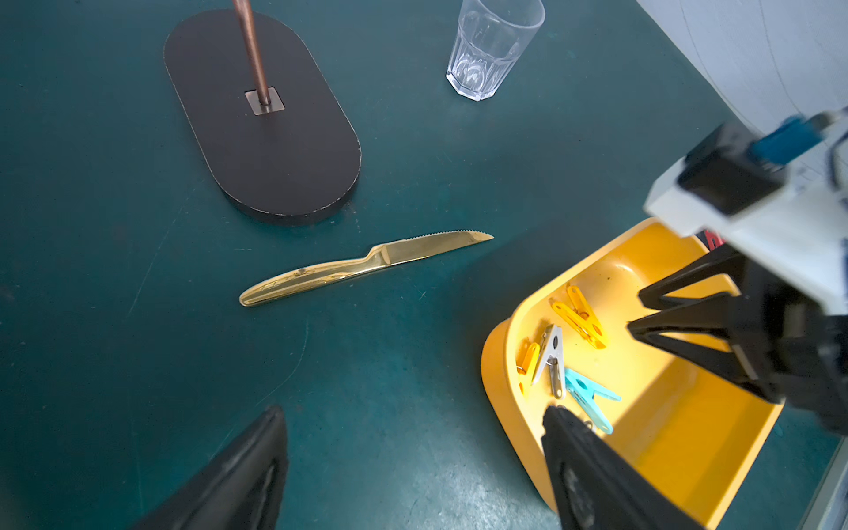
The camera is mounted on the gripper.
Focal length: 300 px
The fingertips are 12.7 centimeters off the table.
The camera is 23.0 centimeters above the table.
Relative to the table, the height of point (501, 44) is 6.2 centimeters.
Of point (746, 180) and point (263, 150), point (746, 180) is higher.
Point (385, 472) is 0.0 centimeters above the table.
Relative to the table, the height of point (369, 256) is 0.0 centimeters.
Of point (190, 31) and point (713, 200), point (713, 200) is higher.
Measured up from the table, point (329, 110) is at 1.8 centimeters.
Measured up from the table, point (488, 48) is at 5.5 centimeters.
